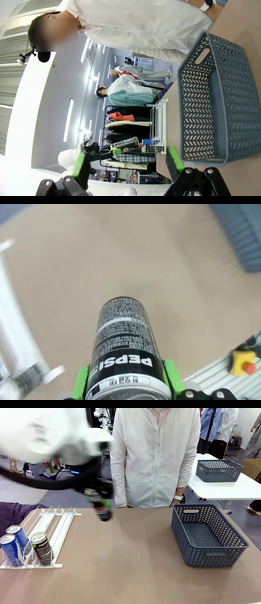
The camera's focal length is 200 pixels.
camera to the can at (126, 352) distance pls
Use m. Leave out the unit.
0.122
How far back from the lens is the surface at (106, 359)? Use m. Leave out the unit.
0.121
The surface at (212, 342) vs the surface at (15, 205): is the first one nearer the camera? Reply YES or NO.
YES
